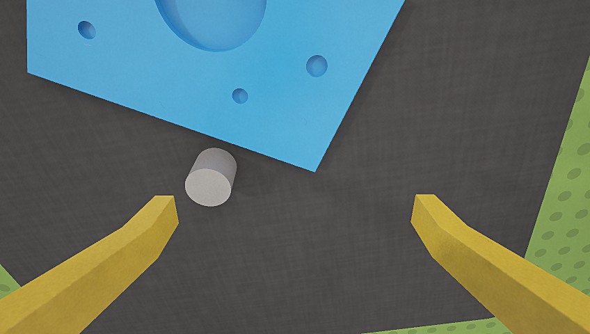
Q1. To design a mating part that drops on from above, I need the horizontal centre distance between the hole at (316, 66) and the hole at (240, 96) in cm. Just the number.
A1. 4

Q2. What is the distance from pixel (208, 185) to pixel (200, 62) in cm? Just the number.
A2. 6

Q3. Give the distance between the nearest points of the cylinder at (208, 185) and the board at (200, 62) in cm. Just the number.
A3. 1

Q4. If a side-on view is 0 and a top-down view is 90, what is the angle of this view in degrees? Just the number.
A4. 60

